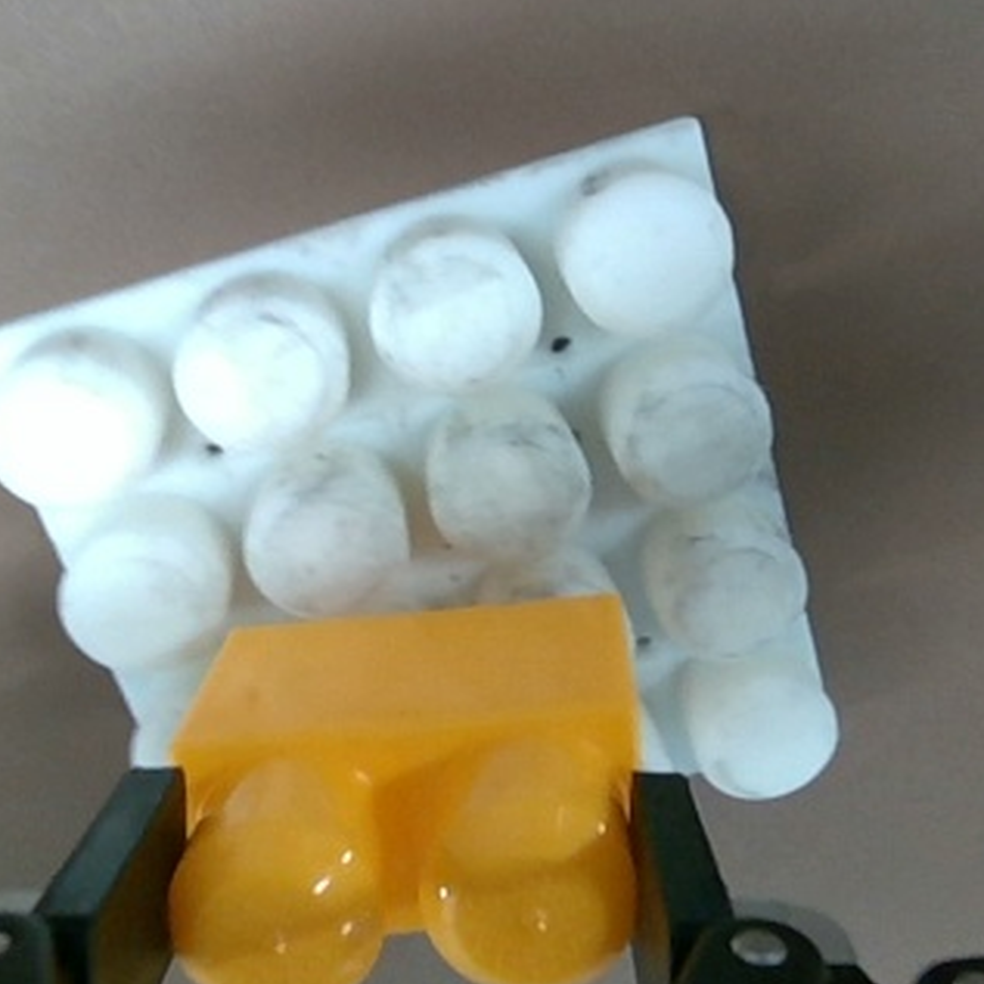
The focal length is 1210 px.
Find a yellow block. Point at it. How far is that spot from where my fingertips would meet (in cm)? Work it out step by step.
Where the fingertips would meet: at (406, 831), depth ≈ 16.4 cm
Yellow block: at (398, 774), depth ≈ 15.1 cm
Forward = object depth - fingertip depth = 15.1 - 16.4 = -1.3 cm
Right of the fingertips ≈ 0.0 cm
Down from the fingertips ≈ -1.2 cm
Total distance = √(forward² + right² + down²) = √((-1.3)² + 0.0² + (-1.2)²) = 1.8 cm
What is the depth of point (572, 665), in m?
0.17
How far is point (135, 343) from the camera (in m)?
0.20
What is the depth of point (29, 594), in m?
0.22
